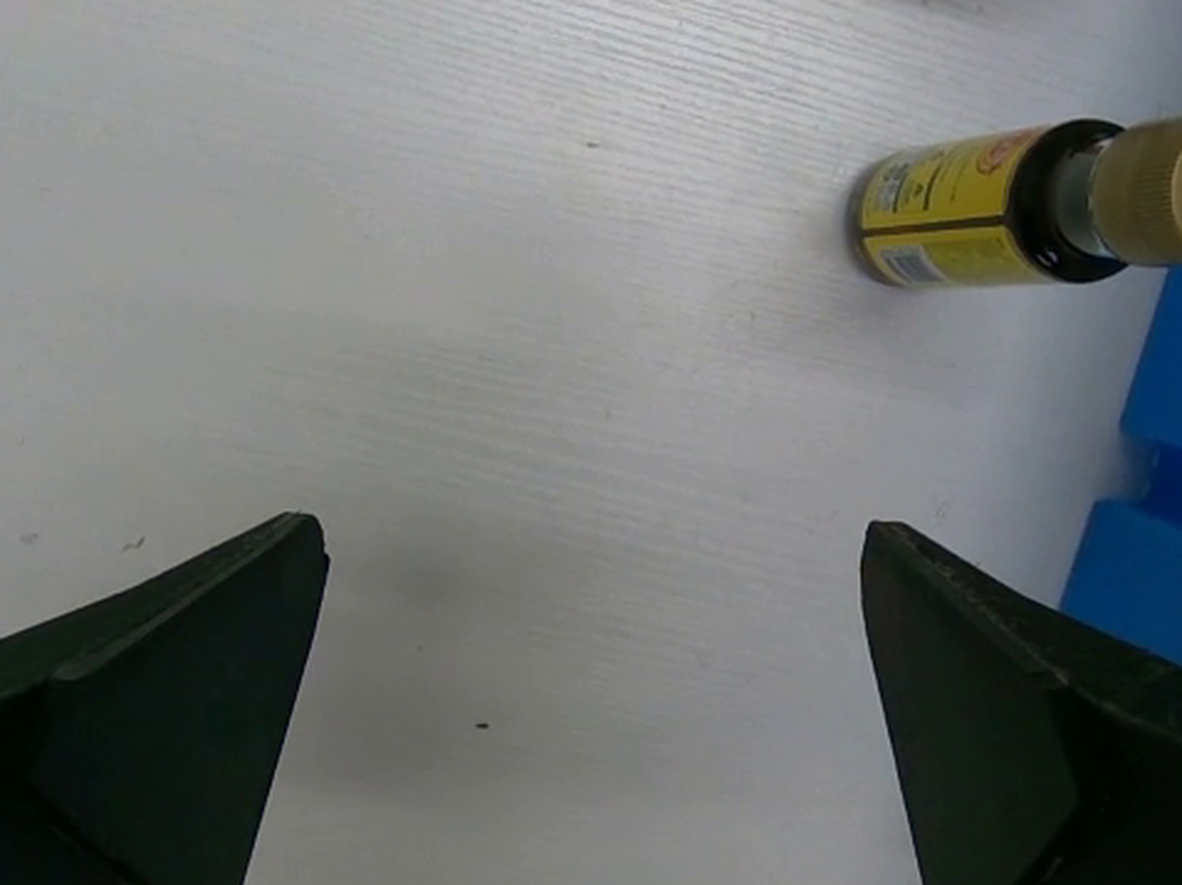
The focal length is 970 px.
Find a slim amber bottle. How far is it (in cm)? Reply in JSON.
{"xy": [1076, 201], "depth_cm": 20.2}
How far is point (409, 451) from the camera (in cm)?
31.8
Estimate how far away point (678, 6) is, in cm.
30.3
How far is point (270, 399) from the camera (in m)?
0.310
